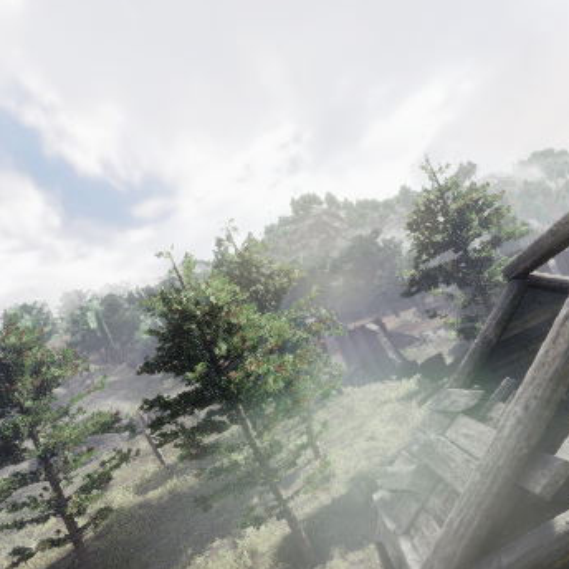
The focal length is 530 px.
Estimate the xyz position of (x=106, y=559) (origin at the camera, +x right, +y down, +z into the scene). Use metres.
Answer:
(-7.37, 11.76, 22.54)

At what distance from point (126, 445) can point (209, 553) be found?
31.2 meters

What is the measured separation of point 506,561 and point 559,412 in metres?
1.70

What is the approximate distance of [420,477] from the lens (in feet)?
25.2

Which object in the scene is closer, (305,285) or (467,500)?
(467,500)

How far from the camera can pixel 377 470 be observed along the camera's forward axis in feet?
66.8

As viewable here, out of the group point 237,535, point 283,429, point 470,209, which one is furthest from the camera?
point 283,429

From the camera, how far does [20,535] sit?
103 feet

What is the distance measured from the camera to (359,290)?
75.8 metres

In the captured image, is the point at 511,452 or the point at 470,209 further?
the point at 470,209

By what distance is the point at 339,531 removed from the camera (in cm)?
1609

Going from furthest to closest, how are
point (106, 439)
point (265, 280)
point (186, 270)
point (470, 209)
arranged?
point (106, 439) → point (265, 280) → point (470, 209) → point (186, 270)

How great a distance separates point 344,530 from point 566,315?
42.8ft

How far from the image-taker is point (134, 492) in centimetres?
3105

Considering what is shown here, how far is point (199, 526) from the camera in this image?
850 inches

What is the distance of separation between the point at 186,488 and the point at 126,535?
491 centimetres

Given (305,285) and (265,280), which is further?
(305,285)

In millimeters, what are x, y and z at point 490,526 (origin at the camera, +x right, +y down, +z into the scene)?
(2161, 2544, 5133)

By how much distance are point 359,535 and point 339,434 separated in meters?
12.6

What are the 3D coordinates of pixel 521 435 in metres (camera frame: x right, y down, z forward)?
(2.51, 1.61, 5.22)

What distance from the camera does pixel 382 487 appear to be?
8.76m

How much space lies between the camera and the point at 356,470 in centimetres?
2175

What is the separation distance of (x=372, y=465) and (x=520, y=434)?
1745cm
